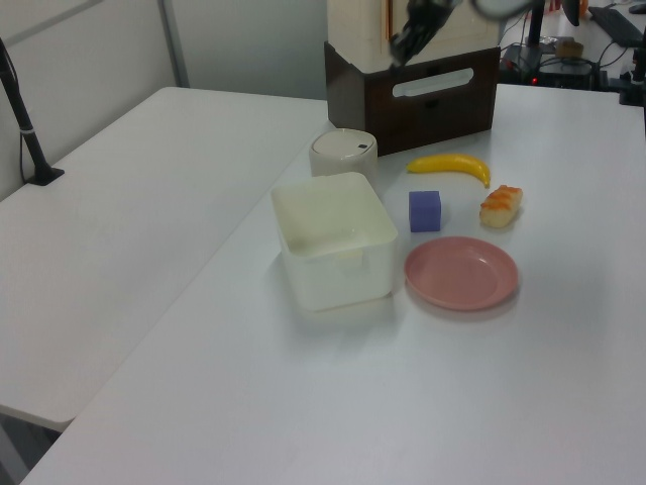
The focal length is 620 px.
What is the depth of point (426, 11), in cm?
103.7
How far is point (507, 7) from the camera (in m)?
0.88
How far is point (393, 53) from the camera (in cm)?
112.4
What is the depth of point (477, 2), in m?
0.90
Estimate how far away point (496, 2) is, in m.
0.88
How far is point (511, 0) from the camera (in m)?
0.88
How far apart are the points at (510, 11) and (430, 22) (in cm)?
18.6
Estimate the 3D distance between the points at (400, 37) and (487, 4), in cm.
21.2
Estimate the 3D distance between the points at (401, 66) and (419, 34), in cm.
8.1
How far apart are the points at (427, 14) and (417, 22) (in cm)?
2.3
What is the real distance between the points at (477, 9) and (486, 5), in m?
0.02
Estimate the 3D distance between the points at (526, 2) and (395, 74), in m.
0.33
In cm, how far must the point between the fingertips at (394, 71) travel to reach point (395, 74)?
1.1
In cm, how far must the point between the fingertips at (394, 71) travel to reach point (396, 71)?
1.5
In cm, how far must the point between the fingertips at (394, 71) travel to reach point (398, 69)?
1.8
